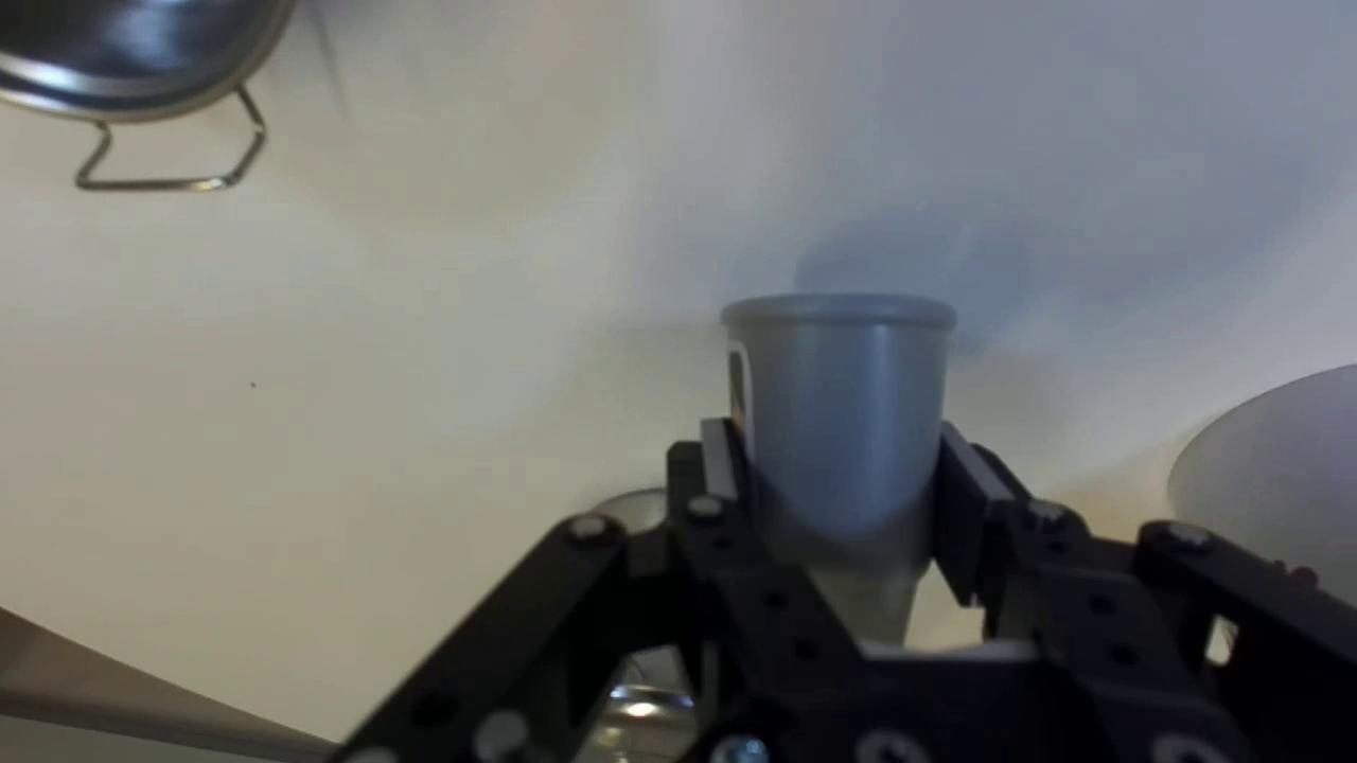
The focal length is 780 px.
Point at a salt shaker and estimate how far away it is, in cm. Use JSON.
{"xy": [848, 402], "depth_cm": 13.8}
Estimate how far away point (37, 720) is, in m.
1.239
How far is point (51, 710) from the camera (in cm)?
124.5
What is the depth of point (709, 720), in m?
0.117
